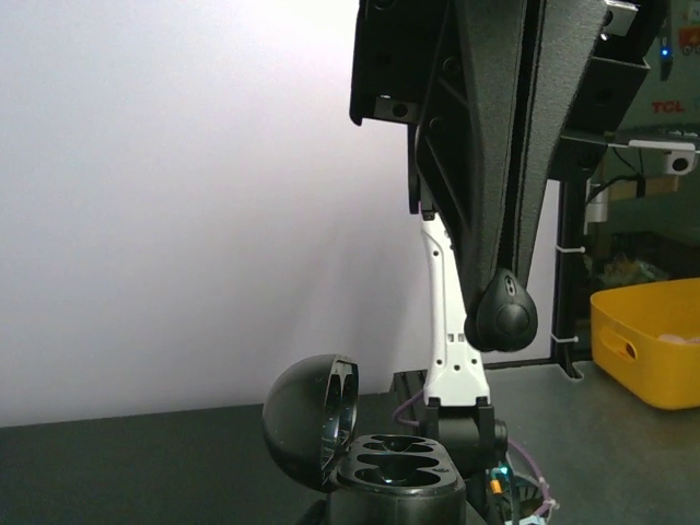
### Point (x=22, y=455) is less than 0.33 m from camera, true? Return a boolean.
False

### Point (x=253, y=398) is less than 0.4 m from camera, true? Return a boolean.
False

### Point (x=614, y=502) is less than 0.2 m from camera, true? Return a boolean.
False

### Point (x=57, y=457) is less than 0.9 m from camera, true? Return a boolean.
True

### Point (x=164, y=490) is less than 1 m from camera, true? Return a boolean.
True

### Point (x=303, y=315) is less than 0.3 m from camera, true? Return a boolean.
False

